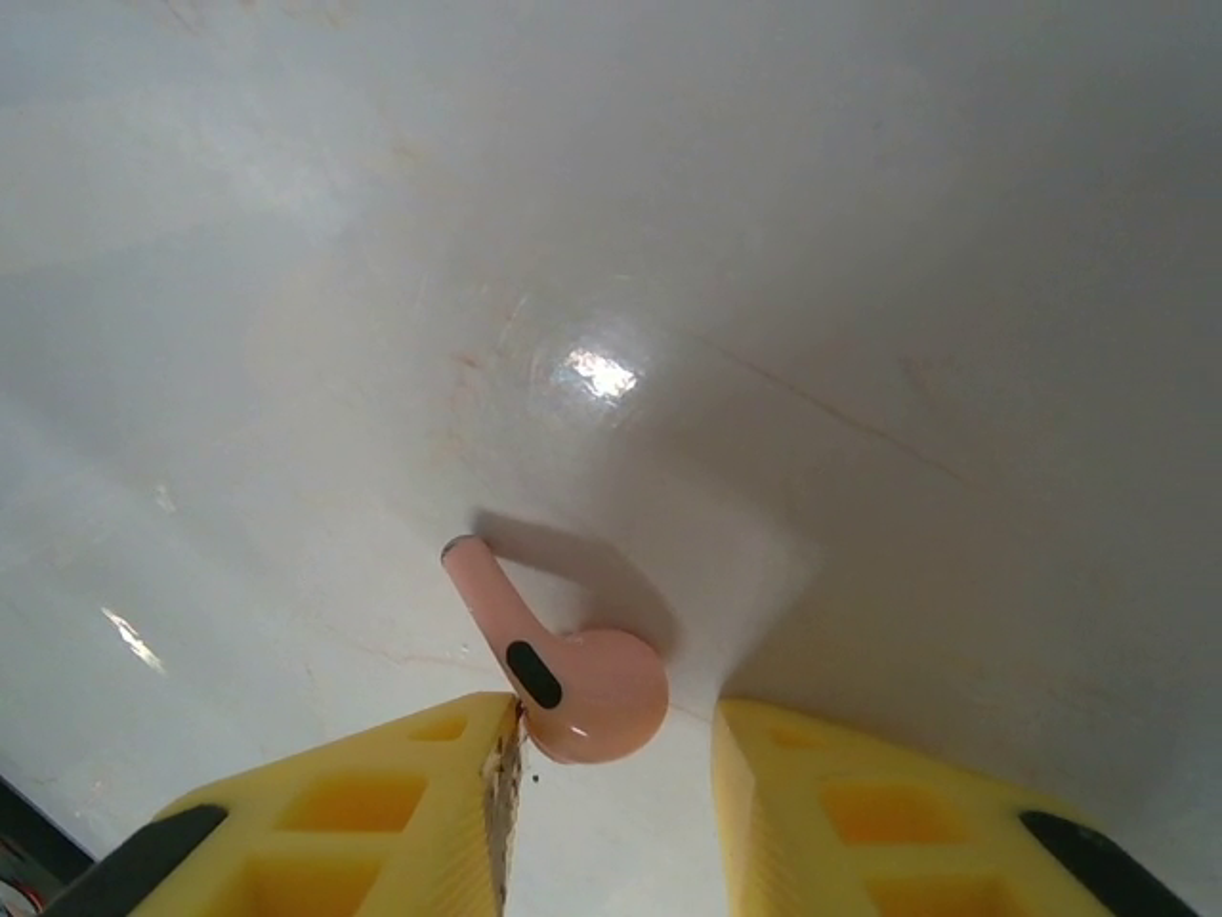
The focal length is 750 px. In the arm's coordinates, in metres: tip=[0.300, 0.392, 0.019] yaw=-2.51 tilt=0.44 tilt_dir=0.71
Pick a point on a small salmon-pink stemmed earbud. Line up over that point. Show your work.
Small salmon-pink stemmed earbud: at (592, 688)
Where the gripper would land: (618, 726)
Error right in the image ~ 0.000 m
Error up in the image ~ 0.011 m
Image right, in the arm's axes = (cos(yaw), sin(yaw)) = (cos(-2.51), sin(-2.51)) = (-0.807, -0.590)
Image up, in the arm's axes = (-sin(yaw), cos(yaw)) = (0.590, -0.807)
Move = error right * image right + error up * image up = 0.000 * (-0.807, -0.590) + 0.011 * (0.590, -0.807) = (0.006, -0.009) m
New position = tip + move = (0.300, 0.392) + (0.006, -0.009) = (0.306, 0.383) m
Length of the move = sqrt(0.006**2 + (-0.009)**2) = 0.011 m
Lined up before the move (within 0.02 m)? 0.011 < 0.02, so yes
